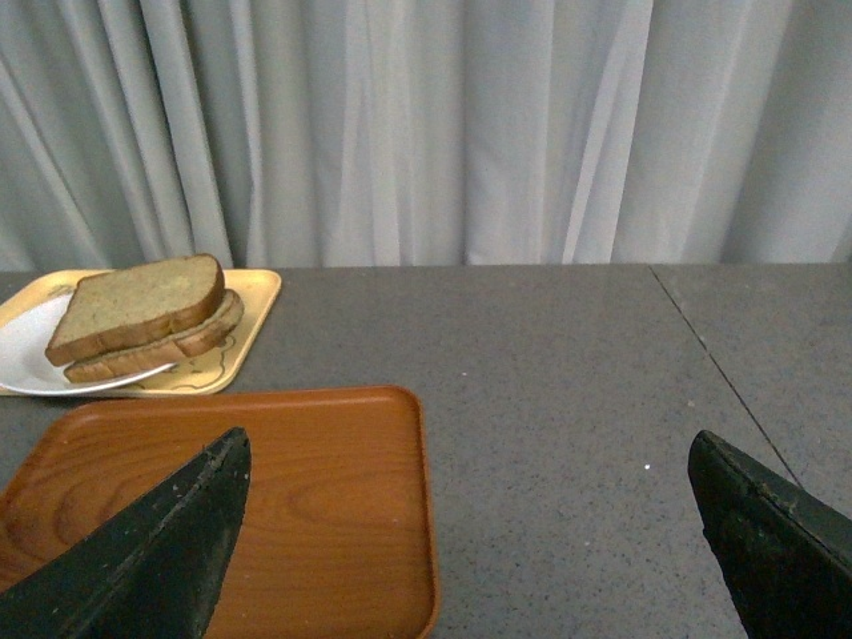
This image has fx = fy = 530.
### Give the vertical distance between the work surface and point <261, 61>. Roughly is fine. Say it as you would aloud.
Twenty-five centimetres.

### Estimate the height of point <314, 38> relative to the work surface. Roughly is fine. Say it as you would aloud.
Twenty-seven centimetres.

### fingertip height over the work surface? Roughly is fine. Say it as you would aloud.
Twenty-four centimetres.

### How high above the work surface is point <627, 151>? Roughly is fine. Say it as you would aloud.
Sixteen centimetres.

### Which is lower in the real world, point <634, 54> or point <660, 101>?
Point <660, 101>.

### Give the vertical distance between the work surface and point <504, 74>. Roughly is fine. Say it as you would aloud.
Twenty-four centimetres.

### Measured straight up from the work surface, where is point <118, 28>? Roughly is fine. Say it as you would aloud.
Twenty-eight centimetres.

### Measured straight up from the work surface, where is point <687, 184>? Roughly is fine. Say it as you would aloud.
Twelve centimetres.

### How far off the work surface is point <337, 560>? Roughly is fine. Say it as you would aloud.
Zero centimetres.

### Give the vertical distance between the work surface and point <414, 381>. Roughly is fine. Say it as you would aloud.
Zero centimetres.

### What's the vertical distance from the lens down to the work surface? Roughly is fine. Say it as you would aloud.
Thirty-two centimetres.

